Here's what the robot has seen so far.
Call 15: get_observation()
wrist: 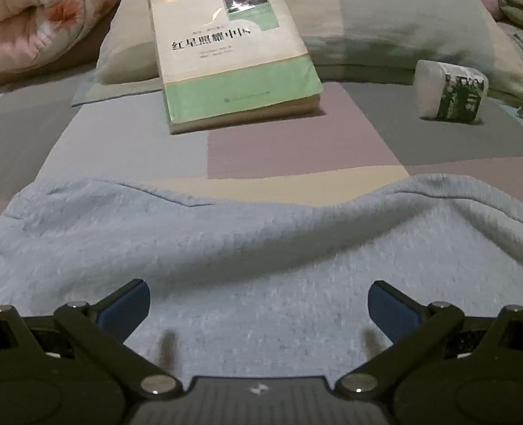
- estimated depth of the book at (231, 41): 14.0 inches
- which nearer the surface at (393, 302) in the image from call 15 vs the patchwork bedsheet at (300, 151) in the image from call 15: The surface at (393, 302) in the image from call 15
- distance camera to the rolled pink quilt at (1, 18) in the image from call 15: 15.8 inches
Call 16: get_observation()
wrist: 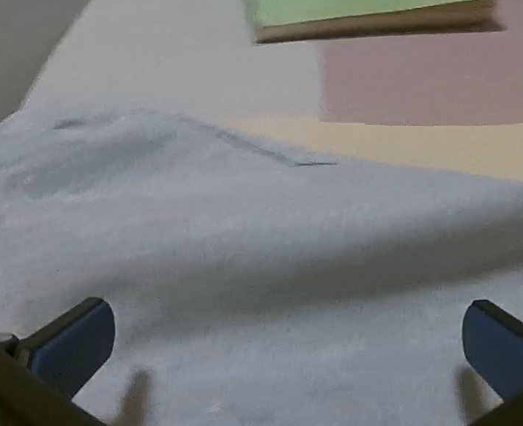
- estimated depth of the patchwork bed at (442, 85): 11.1 inches
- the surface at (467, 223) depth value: 8.0 inches
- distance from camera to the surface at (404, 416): 6.5 inches
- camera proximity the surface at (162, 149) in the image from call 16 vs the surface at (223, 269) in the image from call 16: The surface at (223, 269) in the image from call 16
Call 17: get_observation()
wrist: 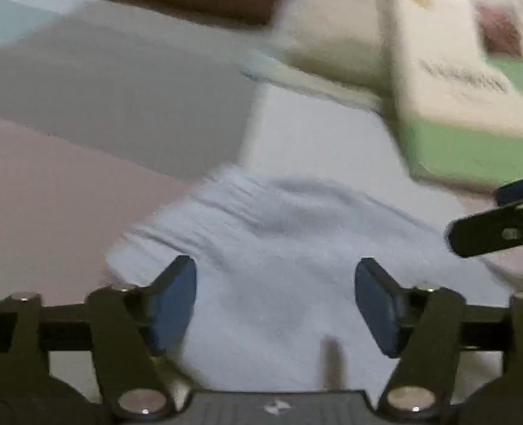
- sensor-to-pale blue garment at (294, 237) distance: 9.3 inches
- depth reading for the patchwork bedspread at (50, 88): 11.9 inches
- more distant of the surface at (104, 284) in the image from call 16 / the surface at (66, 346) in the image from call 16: The surface at (104, 284) in the image from call 16
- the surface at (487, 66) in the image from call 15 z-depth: 15.1 inches
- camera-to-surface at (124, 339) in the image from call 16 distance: 7.4 inches
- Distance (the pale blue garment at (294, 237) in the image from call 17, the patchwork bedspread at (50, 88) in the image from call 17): 8.3 inches
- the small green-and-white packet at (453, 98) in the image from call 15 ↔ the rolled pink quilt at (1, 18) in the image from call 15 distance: 28.1 inches
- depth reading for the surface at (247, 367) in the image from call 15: 6.4 inches
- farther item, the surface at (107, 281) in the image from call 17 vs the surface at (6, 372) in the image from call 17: The surface at (107, 281) in the image from call 17
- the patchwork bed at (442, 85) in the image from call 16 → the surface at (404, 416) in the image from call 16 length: 7.4 inches
